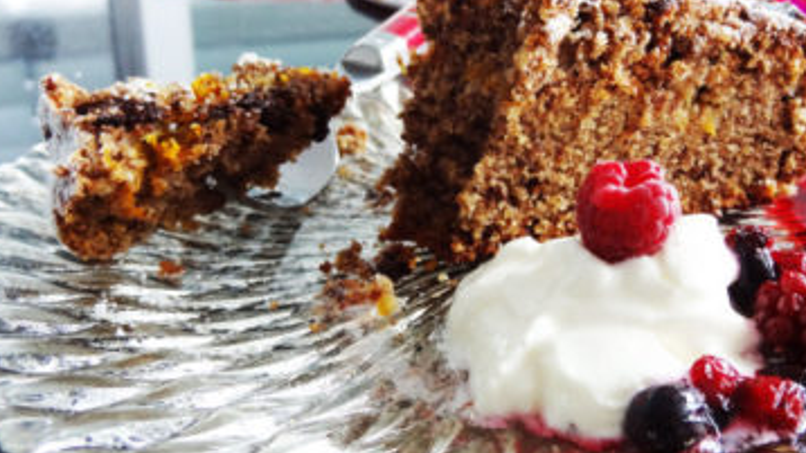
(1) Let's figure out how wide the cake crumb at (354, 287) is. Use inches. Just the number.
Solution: 0.5
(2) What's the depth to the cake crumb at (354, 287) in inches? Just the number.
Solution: 10.8
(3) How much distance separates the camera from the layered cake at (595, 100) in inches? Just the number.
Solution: 11.5
